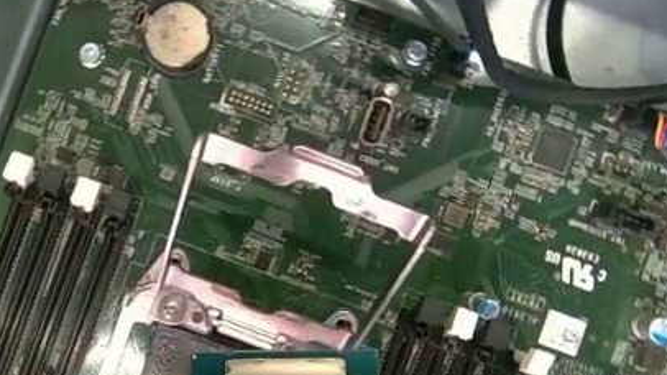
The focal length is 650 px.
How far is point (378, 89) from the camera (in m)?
0.197
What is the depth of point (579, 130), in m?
0.205
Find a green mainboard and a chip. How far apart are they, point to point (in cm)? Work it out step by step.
Green mainboard: pixel (516, 176), depth ≈ 20.4 cm
Chip: pixel (554, 152), depth ≈ 20.4 cm
Offset in the image plane ≈ 1.4 cm
Depth offset = 20.4 − 20.4 = 0.0 cm
Straight-line distance = √(offset in the image plane² + depth offset²) = √(1.4² + 0.0²) = 1.4 cm
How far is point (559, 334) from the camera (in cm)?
20.4
